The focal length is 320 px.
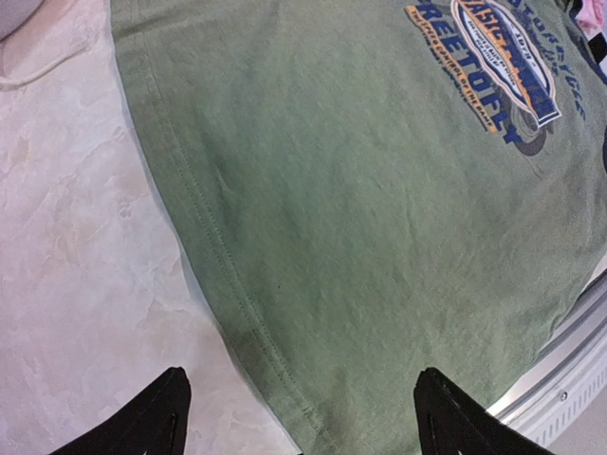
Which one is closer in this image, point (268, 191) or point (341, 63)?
point (268, 191)

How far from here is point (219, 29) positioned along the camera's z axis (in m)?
0.197

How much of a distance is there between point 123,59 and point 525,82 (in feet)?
1.198

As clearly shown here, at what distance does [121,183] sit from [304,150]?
0.114m

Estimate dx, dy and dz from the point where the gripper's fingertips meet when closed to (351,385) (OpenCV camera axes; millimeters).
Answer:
(30, 46, 85)

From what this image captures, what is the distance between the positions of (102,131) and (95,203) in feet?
0.154

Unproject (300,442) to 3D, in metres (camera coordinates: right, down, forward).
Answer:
(0.000, 0.134, 0.166)

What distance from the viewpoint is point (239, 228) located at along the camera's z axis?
18.0cm

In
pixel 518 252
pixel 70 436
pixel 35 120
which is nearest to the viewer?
pixel 70 436

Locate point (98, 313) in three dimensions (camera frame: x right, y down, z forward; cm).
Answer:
(-11.7, 5.2, 15.7)

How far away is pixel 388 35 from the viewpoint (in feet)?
0.737

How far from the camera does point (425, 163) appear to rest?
0.211m

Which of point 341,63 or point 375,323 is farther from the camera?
point 341,63

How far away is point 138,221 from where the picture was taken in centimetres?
17.0

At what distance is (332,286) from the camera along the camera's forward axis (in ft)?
0.609

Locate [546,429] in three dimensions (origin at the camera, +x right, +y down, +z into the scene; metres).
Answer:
(0.237, 0.200, 0.203)

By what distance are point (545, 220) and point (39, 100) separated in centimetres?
41.9

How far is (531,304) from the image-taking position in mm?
213

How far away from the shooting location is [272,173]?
18.9 cm

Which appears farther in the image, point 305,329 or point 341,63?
point 341,63

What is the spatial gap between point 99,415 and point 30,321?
0.072m

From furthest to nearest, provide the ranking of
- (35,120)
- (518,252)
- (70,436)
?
1. (518,252)
2. (35,120)
3. (70,436)

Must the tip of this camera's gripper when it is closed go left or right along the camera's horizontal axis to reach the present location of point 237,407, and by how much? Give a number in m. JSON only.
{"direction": "left", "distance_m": 0.037}

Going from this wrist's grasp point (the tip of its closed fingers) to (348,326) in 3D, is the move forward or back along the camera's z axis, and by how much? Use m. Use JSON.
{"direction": "forward", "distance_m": 0.091}

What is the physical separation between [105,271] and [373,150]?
0.597ft

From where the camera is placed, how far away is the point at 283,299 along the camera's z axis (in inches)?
7.03

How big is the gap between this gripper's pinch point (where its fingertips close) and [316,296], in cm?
9.1
